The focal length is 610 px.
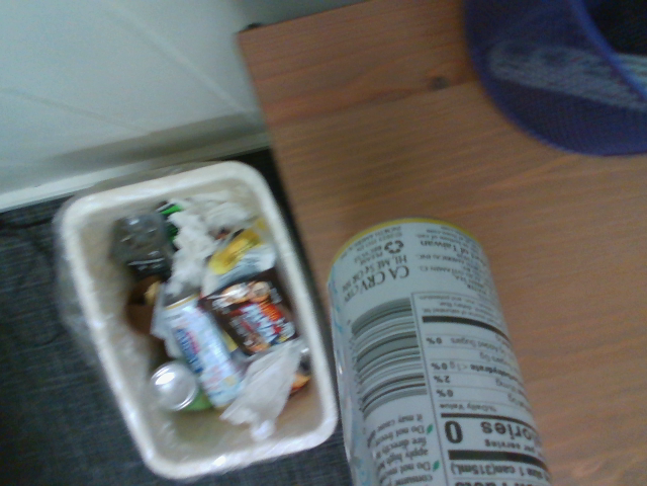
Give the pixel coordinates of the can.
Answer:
(425, 344)

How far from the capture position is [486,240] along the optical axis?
0.840 feet

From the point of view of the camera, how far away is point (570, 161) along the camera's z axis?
0.255m
